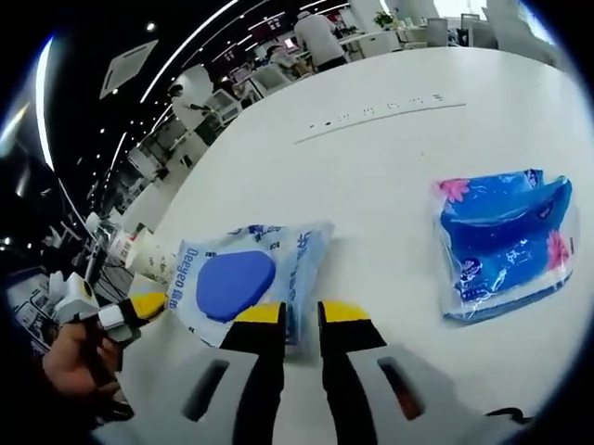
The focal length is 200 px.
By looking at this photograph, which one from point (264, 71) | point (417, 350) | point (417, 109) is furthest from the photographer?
point (264, 71)

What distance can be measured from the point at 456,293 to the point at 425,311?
0.076ft

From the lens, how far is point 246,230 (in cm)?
20.2

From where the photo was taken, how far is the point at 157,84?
3174mm

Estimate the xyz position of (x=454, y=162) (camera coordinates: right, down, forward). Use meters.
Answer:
(0.151, -0.056, 0.143)

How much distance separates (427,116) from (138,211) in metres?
2.060

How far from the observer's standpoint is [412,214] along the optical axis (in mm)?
140

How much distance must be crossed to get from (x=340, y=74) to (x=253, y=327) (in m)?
0.709

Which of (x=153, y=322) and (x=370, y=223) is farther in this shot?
(x=153, y=322)

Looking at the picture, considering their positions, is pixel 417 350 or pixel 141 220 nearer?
pixel 417 350

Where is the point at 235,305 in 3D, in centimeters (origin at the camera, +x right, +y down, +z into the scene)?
(-5.3, 7.0, 14.4)

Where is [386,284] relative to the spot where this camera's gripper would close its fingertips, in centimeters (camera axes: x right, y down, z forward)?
(4.8, -1.1, -0.7)

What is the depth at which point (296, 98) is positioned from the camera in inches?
20.30

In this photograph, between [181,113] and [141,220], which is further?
[181,113]

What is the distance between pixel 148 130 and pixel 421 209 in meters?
6.470

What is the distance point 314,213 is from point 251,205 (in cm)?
10.3

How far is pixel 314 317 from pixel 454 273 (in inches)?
3.94

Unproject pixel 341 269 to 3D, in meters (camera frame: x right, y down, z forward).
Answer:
(0.031, 0.038, 0.146)

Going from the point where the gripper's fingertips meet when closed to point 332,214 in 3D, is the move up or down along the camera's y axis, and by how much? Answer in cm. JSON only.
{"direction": "up", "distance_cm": 6.0}

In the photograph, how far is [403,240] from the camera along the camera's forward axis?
0.437ft

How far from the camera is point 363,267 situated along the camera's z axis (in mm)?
138

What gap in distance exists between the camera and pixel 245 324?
0.083m

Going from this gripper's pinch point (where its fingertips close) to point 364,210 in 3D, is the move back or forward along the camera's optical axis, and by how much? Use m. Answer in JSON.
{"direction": "forward", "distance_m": 0.039}

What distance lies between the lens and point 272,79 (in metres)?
1.780

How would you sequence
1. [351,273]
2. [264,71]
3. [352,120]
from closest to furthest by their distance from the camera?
[351,273]
[352,120]
[264,71]

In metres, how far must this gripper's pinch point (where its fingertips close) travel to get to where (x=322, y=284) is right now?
0.020

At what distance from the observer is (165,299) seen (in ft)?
0.579
